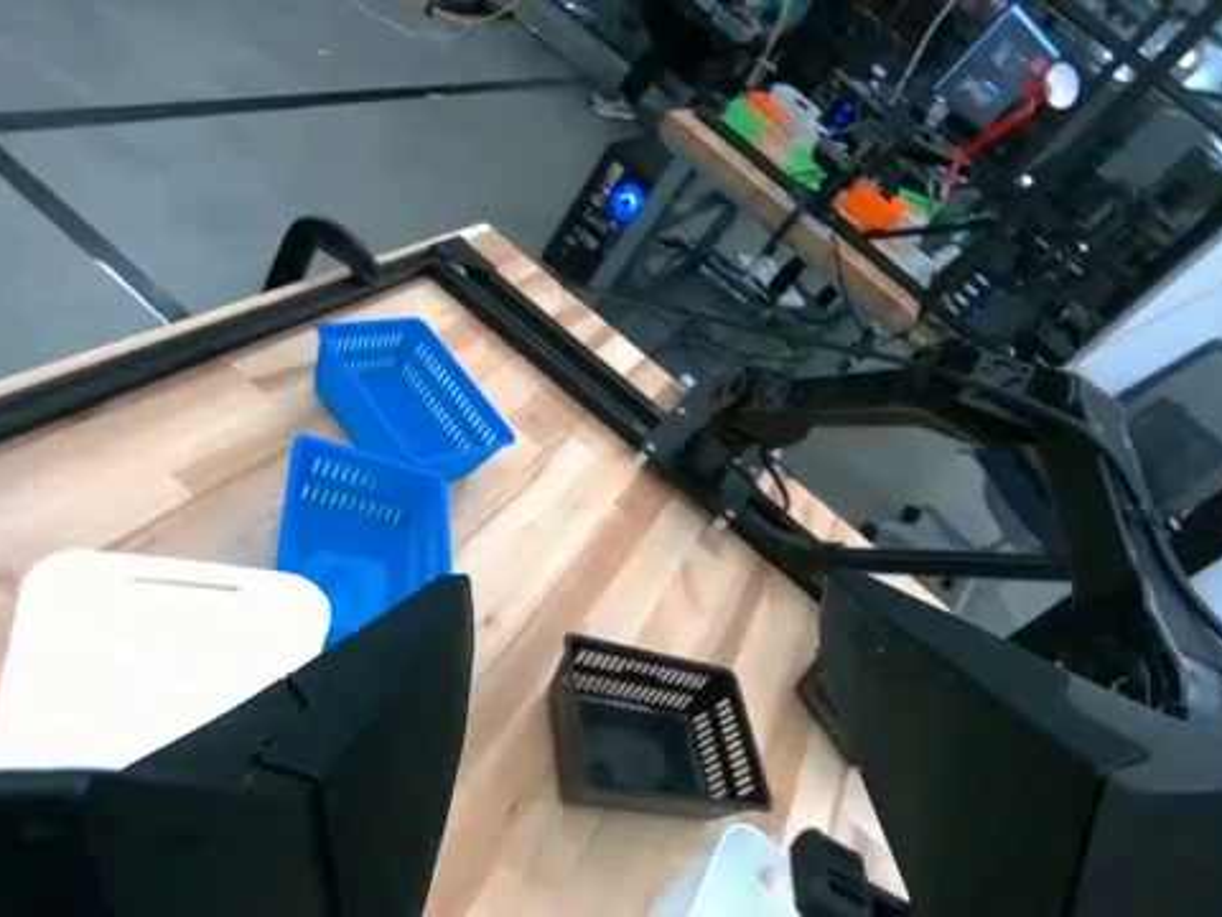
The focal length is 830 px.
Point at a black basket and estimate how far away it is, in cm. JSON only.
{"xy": [655, 750], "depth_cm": 62.8}
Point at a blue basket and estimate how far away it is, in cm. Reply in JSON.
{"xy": [406, 403], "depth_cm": 72.2}
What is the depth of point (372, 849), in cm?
6.9
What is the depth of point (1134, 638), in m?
0.41
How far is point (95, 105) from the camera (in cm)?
217.2
